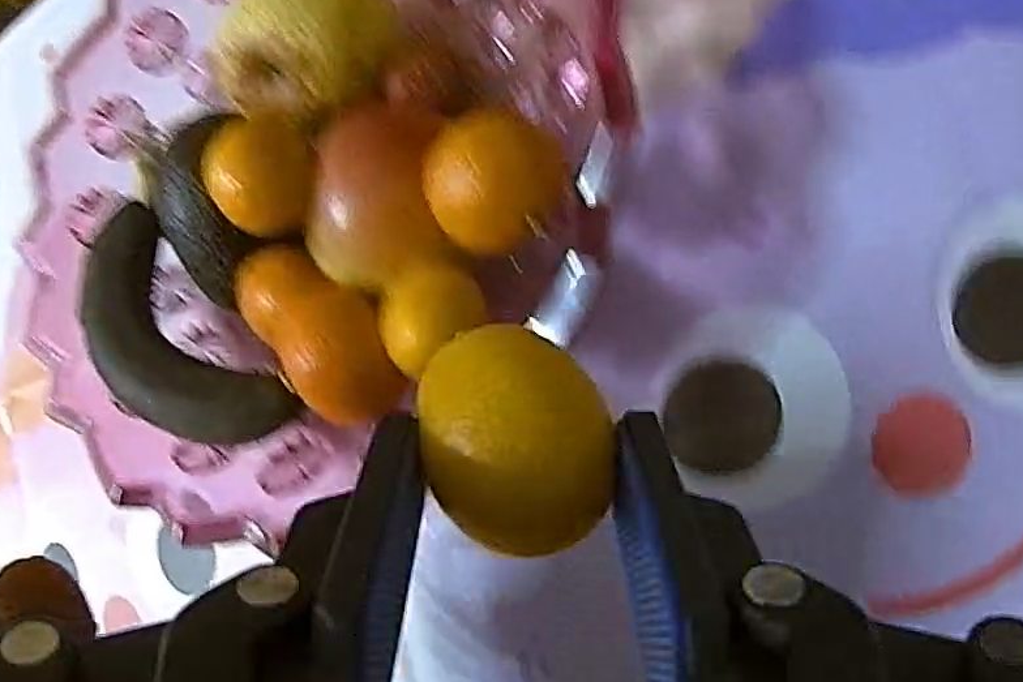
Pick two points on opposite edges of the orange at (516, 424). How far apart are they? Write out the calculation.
Real span ≈ 3.7 cm
Endpoints: (502, 323), (536, 557)
Span in pixels = √((536 - 502)² + (557 - 323)²) = 236 px
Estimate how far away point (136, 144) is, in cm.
33.7
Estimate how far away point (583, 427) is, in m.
0.113
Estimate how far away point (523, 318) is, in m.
0.222
